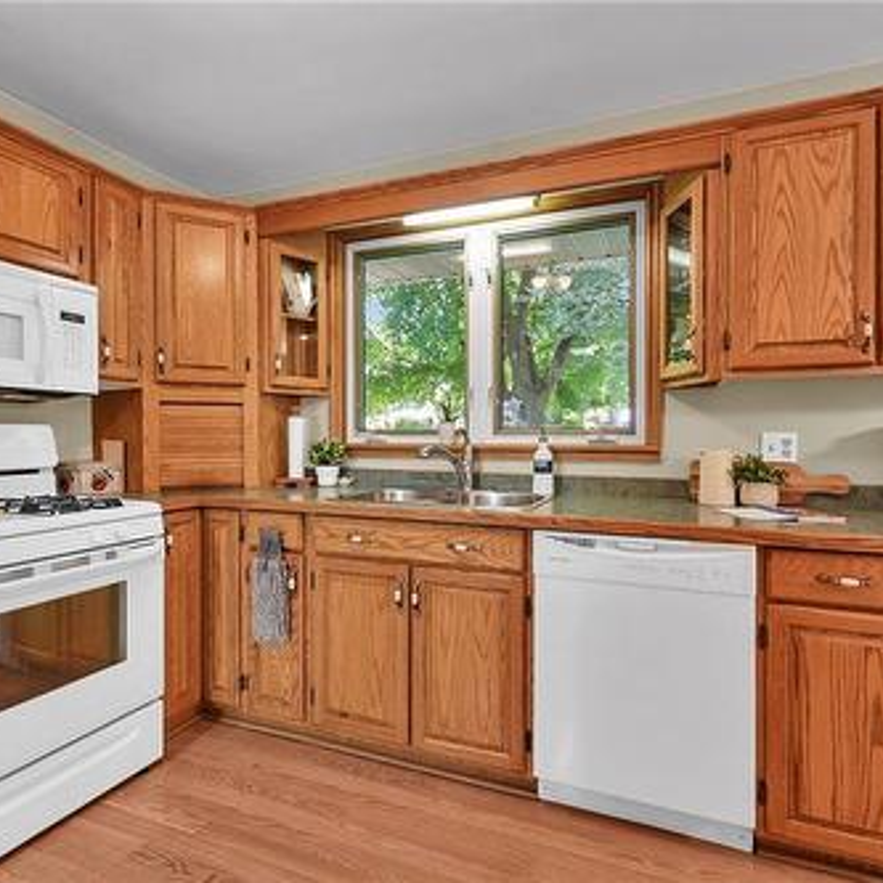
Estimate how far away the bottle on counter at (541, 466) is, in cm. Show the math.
Edges: (543, 433), (543, 498)
Real size: about 26.4 cm
Size in the image = 498 - 433 = 65 px
Focal length: about 620 px
Distance from the camera = focal length * real size / size in the image = 620 * 26.4 / 65 = 251.8 cm
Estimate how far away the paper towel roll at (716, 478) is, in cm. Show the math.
Edges: (716, 449), (716, 507)
Real size: about 20.2 cm
Size in the image = 507 - 449 = 58 px
Distance from the camera = focal length * real size / size in the image = 620 * 20.2 / 58 = 215.9 cm
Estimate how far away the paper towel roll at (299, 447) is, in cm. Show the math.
Edges: (298, 414), (298, 479)
Real size: about 31.2 cm
Size in the image = 479 - 414 = 65 px
Distance from the camera = focal length * real size / size in the image = 620 * 31.2 / 65 = 297.6 cm
